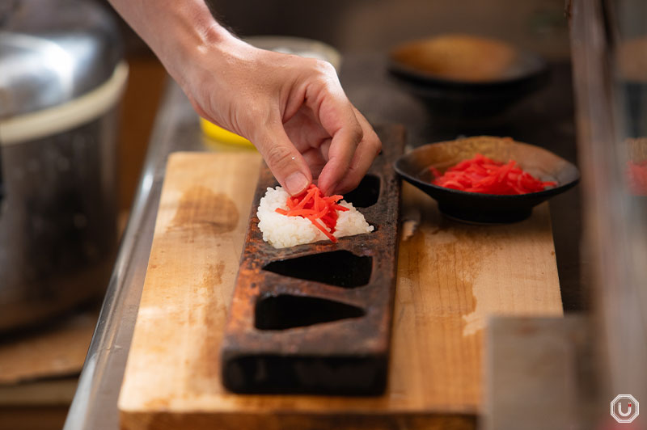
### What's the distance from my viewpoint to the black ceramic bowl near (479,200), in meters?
0.723 m

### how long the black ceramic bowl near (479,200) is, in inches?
4.8 in

